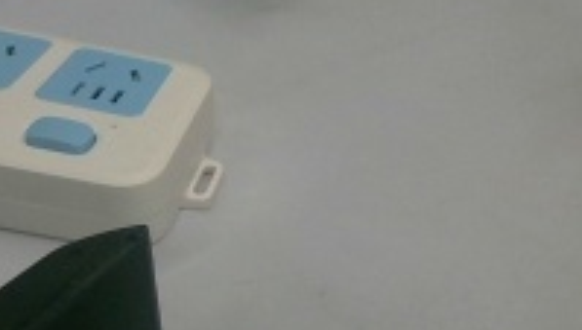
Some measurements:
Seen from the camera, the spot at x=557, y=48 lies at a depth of three hundred forty-eight millimetres.
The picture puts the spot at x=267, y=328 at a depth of one hundred ninety-five millimetres.
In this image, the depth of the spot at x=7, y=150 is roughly two hundred two millimetres.
